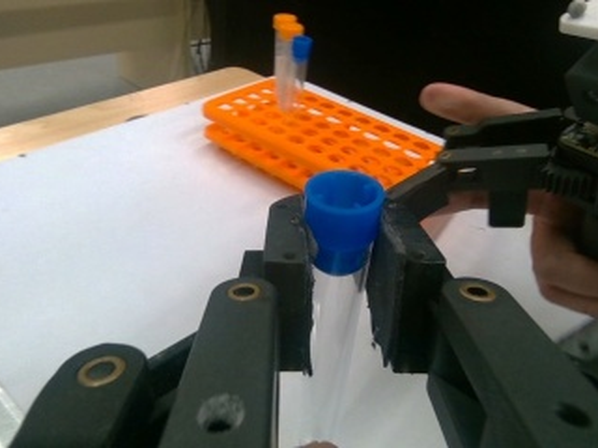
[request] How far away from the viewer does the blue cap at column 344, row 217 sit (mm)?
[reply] 93
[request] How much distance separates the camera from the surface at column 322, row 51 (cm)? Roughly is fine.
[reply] 125
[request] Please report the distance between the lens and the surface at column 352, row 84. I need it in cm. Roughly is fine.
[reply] 122
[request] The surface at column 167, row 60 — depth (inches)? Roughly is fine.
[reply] 71
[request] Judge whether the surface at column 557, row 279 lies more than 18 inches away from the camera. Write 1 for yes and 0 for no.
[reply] 0
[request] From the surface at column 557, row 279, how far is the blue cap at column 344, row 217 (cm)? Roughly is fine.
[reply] 16
